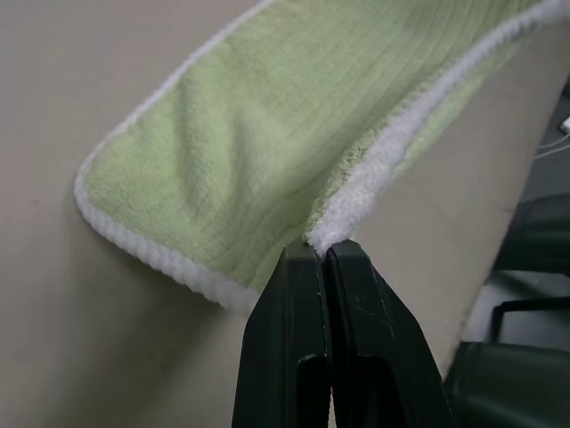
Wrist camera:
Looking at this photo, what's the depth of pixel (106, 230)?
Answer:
17.8 cm
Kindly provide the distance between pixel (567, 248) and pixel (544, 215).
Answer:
5.1 cm
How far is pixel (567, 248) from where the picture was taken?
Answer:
43.1 cm
